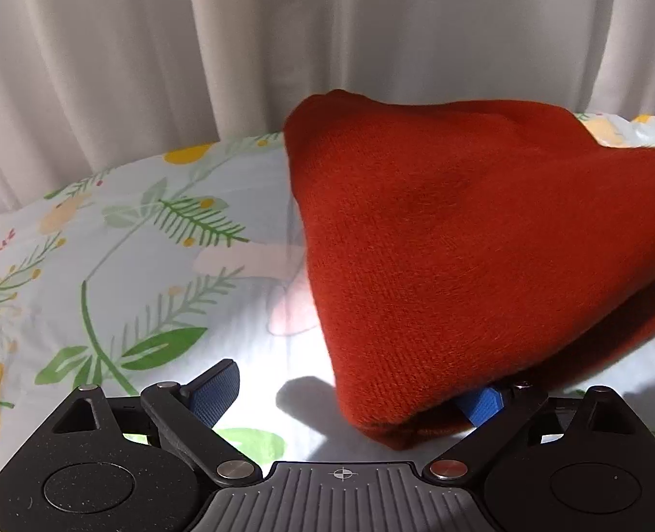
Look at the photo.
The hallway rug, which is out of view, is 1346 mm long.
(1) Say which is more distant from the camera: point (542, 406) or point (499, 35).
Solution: point (499, 35)
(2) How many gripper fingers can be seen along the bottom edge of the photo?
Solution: There are two gripper fingers.
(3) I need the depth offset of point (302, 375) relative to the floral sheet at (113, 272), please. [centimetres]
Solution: -7.7cm
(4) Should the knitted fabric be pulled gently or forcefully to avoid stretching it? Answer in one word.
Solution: Gently
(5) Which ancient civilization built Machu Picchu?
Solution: Machu Picchu was built by the Inca.
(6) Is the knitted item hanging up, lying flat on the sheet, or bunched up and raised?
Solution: Bunched up and raised
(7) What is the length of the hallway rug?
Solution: The hallway rug is 1346 mm long.
